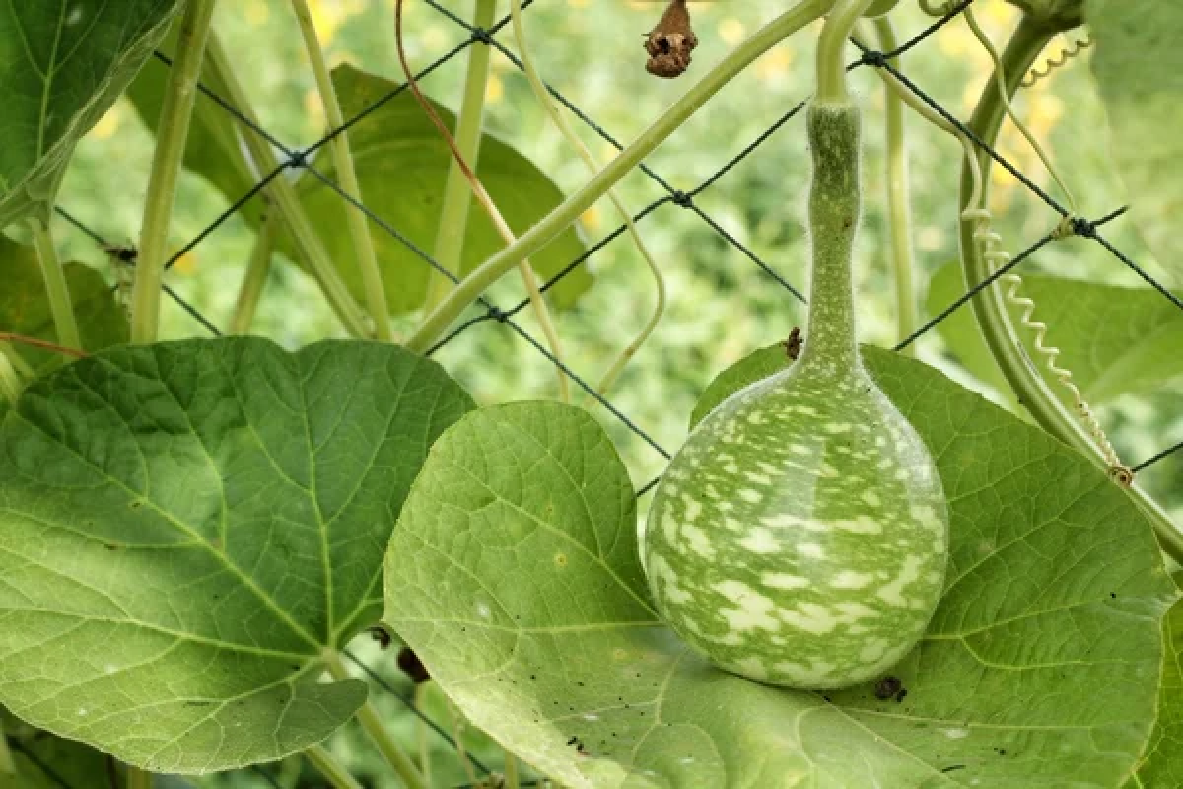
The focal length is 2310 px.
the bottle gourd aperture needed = 104 mm
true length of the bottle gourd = 219 mm
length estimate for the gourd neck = 99 mm
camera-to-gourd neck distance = 857 mm
